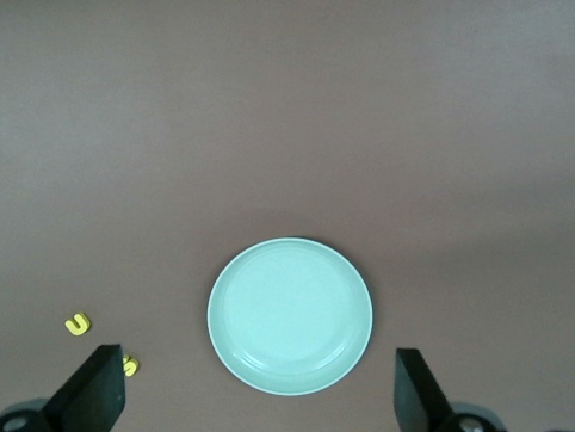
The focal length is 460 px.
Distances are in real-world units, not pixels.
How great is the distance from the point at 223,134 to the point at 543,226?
0.404 meters

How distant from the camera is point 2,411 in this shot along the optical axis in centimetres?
61.6

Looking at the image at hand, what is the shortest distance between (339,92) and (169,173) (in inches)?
8.82

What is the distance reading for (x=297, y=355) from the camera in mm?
589

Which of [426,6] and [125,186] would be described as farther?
[125,186]

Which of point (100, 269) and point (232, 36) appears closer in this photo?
point (232, 36)

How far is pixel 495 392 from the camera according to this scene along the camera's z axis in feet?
1.954

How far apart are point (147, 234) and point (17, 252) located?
16.6cm

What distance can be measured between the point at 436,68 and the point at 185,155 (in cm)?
31.3

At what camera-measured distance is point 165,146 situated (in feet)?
1.807

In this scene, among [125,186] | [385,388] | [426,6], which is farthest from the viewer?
[385,388]

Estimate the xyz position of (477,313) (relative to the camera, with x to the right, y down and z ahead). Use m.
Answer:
(0.237, 0.121, 0.578)

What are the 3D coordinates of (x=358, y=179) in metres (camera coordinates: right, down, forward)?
(0.085, -0.044, 0.553)

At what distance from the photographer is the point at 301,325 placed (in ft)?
1.913

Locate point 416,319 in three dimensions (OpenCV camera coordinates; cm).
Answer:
(16.2, 12.8, 58.2)

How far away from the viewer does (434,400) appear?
11.8 centimetres

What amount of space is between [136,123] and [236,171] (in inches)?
5.19

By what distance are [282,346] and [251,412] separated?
10.1 centimetres

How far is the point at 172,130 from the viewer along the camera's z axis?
54.7 centimetres

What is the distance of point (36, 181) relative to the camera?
562 millimetres

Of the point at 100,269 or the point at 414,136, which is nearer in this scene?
the point at 414,136

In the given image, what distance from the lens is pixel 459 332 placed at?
0.583m

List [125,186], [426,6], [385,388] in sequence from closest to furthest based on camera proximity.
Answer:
1. [426,6]
2. [125,186]
3. [385,388]
